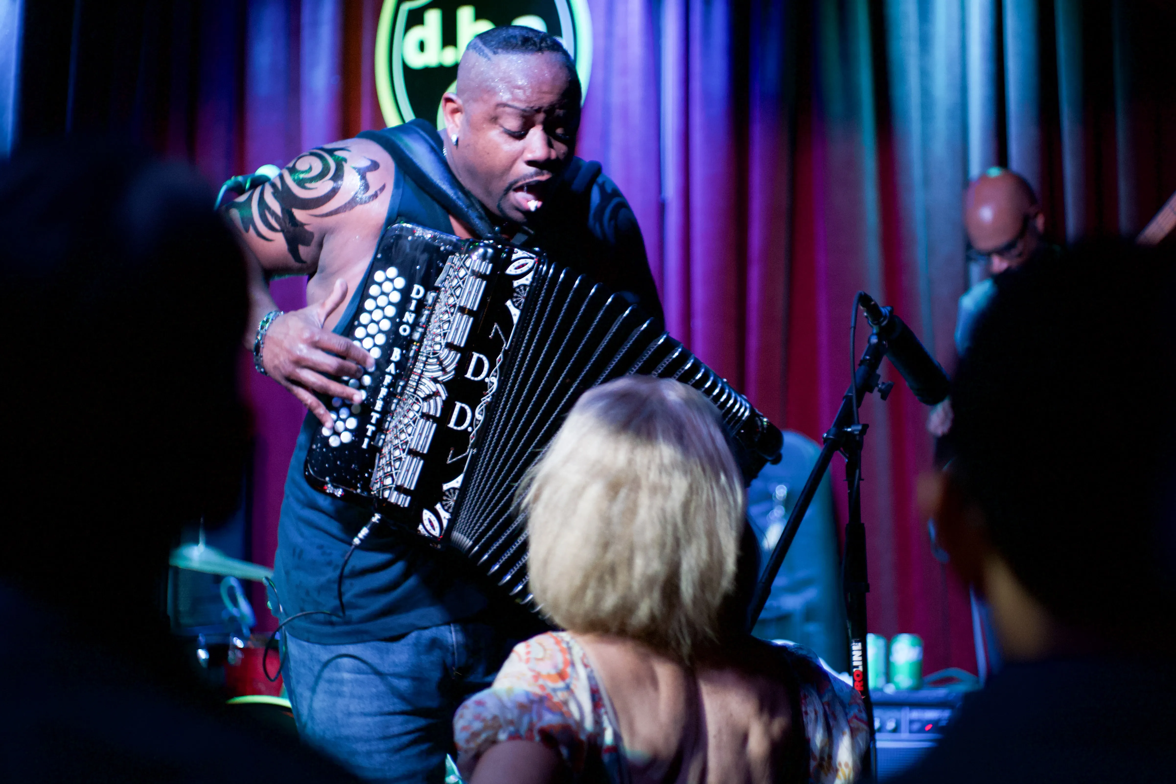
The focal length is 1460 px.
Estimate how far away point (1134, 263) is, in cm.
98.7
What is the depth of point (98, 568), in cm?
93.7
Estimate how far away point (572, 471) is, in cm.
136.8
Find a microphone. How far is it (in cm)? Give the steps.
Pixel: (907, 353)
Edges: (862, 293), (941, 400)
Size in pixels = √((941 - 862)² + (400 - 293)²) = 133 px
Physical size ≈ 17.0 cm
Depth = focal length × physical size / size in pixels = 1460 × 17.0 / 133 = 186.6 cm
